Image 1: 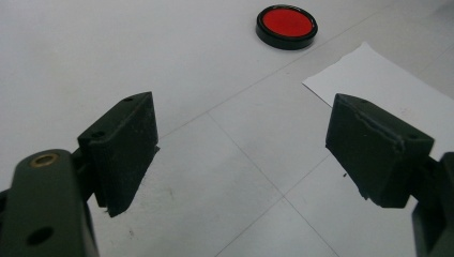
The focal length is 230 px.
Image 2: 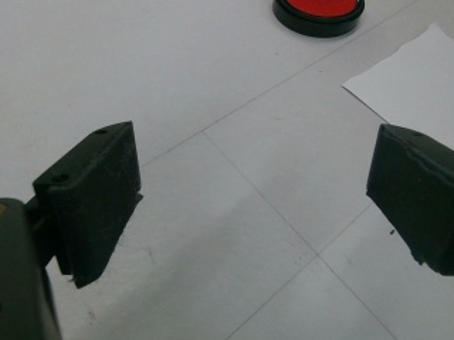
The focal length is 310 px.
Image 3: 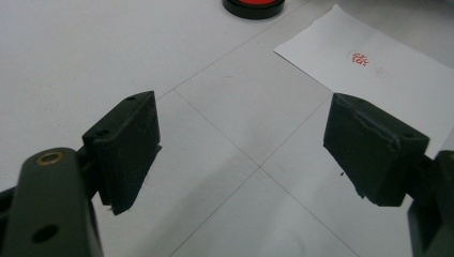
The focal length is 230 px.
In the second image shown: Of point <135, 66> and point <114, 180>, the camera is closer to point <114, 180>.
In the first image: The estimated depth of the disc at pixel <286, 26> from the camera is 10 inches.
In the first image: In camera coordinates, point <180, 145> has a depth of 7 inches.
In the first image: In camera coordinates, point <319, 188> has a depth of 7 inches.
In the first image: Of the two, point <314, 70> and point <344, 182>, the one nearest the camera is point <344, 182>.
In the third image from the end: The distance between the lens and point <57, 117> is 7 inches.
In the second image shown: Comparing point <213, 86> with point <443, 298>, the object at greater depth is point <213, 86>.
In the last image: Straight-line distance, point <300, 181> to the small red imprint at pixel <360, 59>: 5 inches.
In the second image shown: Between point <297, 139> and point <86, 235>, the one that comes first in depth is point <86, 235>.
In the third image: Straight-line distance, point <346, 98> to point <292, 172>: 3 inches.
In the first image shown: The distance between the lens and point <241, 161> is 7 inches.
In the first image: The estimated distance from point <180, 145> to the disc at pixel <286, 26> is 7 inches.
